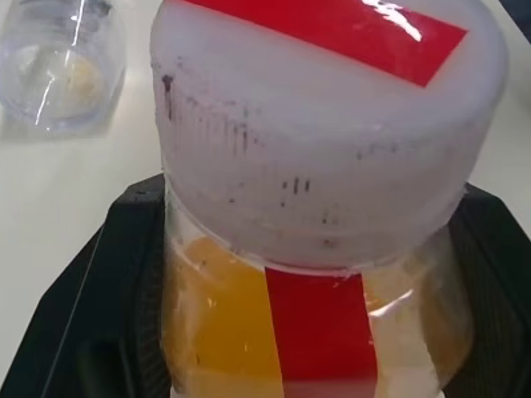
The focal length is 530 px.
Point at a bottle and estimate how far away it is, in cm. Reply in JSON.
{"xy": [318, 325], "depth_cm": 6.2}
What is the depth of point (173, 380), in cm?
7.1
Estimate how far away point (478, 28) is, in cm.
6.3
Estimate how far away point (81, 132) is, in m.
0.295
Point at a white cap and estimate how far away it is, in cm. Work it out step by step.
Pixel: (371, 161)
Edge pixels: (156, 105), (494, 105)
Size in pixels = 494 - 156 = 338 px
Real size: about 3.8 cm
Depth = focal length * real size / size in pixels = 530 * 3.8 / 338 = 6.0 cm
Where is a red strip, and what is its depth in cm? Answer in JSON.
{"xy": [401, 41], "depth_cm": 6.1}
